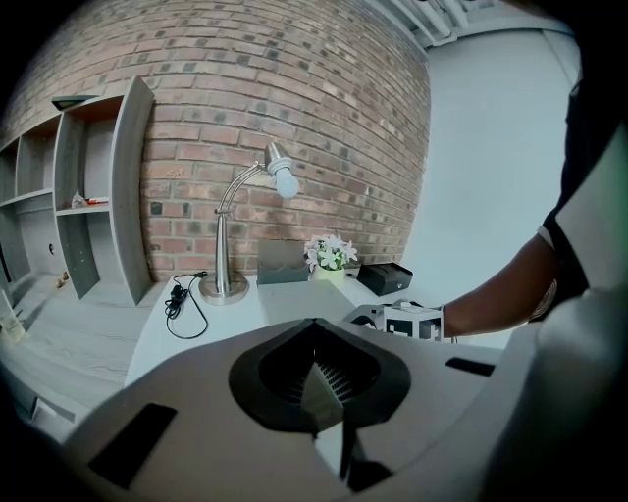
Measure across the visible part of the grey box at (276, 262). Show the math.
Real size: about 15.9 cm
Endpoints: (258, 262), (305, 262)
Size in the image = 305 - 258 = 47 px
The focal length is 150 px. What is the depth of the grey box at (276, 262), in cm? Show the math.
Distance from the camera = focal length * real size / size in the image = 150 * 15.9 / 47 = 50.7 cm
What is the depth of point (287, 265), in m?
0.50
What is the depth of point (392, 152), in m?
0.63
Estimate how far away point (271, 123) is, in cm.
38.4
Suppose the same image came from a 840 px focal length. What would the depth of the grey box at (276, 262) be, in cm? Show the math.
Distance from the camera = focal length * real size / size in the image = 840 * 15.9 / 47 = 284.2 cm
